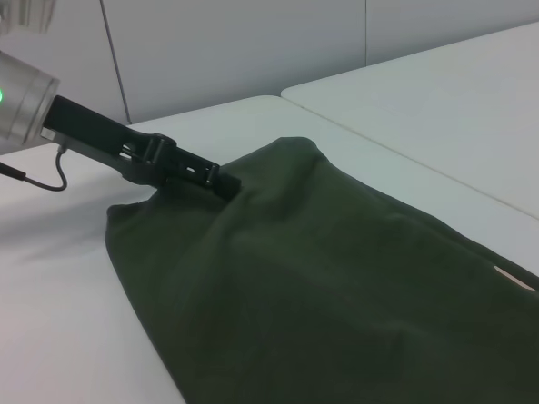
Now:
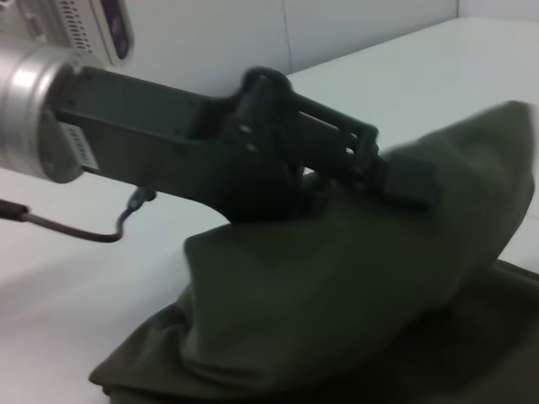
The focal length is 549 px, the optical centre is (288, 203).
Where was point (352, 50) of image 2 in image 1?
[431, 46]
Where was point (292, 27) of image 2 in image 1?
[371, 18]
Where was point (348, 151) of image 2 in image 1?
moved
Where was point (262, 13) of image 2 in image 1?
[342, 1]
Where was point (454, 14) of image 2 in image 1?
out of view
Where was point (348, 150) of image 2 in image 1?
moved
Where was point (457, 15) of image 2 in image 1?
out of view
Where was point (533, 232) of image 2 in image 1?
out of view
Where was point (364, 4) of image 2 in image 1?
out of view
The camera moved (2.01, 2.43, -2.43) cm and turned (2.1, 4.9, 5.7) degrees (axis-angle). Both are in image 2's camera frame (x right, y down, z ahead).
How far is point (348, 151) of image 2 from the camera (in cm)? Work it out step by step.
Same point in image 1: it moved, so can't triangulate
Estimated depth ≈ 25.7 cm
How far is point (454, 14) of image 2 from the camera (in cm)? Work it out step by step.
Same point in image 1: out of view, so can't triangulate
Estimated depth ≈ 107.9 cm
